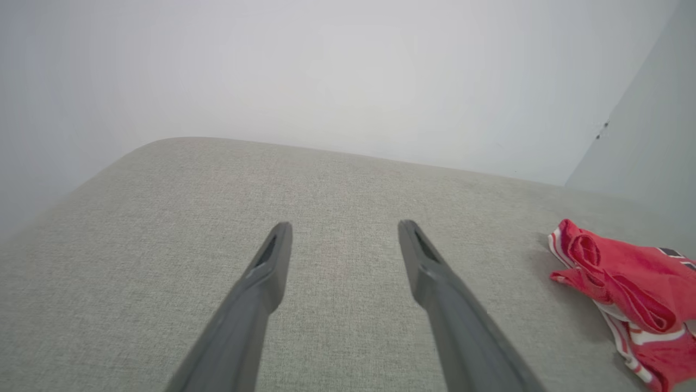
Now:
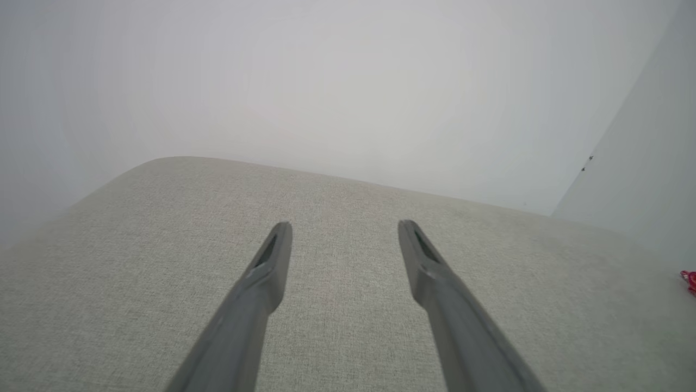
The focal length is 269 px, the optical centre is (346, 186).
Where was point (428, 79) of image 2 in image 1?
[434, 45]
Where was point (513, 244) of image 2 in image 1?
[527, 214]
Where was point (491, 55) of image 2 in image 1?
[501, 16]
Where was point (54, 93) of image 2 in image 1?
[47, 78]
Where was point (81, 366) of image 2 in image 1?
[85, 349]
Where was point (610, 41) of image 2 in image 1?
out of view
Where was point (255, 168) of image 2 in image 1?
[257, 146]
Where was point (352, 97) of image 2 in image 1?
[354, 68]
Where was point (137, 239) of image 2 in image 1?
[139, 220]
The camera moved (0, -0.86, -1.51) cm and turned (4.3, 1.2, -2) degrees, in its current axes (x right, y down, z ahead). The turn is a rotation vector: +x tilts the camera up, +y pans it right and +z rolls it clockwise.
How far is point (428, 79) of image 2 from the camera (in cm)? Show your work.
Same point in image 1: (434, 45)
Lens distortion: small
With the camera's turn undone = (434, 45) rotated by (-4.3, -1.2, 2) degrees = (429, 74)
Disparity in y = 74 - 79 = -5 px, too small to triangulate
Depth ≈ 60.3 cm
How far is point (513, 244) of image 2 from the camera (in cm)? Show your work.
Same point in image 1: (527, 214)
Lens distortion: small
With the camera's turn undone = (527, 214) rotated by (-4.3, -1.2, 2) degrees = (520, 240)
Disparity in x = 520 - 513 = 7 px, too small to triangulate
Depth ≈ 40.9 cm
